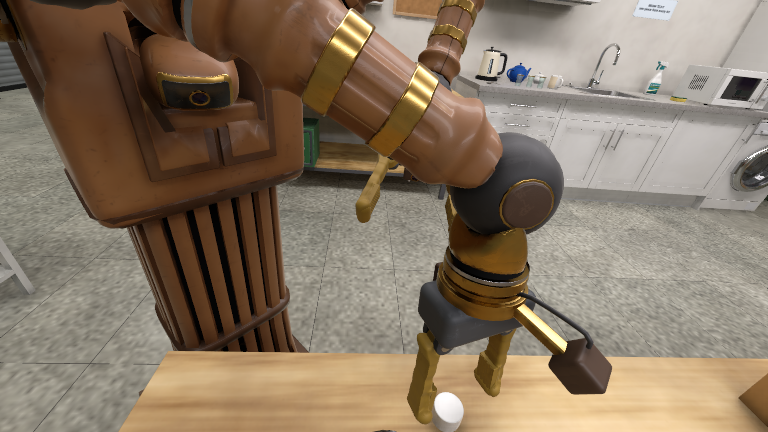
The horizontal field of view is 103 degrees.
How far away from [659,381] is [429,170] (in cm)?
45.3

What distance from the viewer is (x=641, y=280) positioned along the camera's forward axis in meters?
1.909

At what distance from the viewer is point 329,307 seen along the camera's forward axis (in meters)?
1.493

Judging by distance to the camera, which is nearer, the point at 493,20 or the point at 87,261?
the point at 87,261

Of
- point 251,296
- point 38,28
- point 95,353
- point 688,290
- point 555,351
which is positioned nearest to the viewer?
point 555,351

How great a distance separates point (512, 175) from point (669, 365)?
17.62 inches

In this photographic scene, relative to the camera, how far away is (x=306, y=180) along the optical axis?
2685 millimetres

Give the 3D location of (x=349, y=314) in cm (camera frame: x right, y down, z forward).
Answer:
(-16.5, 47.1, 146.8)

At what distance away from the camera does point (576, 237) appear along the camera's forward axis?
2.282 m

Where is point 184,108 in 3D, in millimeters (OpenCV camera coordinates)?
(-260, -140, 401)

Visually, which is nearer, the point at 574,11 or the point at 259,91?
the point at 259,91

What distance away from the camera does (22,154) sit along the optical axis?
2.601m

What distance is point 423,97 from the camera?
0.161 m

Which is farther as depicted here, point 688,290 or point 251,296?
point 688,290

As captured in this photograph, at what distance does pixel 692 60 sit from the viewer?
2786mm

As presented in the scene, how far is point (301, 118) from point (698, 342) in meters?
2.118

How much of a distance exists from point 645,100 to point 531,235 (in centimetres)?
138.8

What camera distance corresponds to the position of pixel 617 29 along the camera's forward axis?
2.627 metres

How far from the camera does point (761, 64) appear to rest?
8.332 feet

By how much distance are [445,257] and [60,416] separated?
1.474 m

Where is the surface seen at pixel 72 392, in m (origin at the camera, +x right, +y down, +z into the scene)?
(-1.079, 0.611, 1.064)

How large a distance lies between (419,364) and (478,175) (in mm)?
178

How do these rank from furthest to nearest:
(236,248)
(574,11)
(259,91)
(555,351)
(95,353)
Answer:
1. (574,11)
2. (95,353)
3. (236,248)
4. (259,91)
5. (555,351)
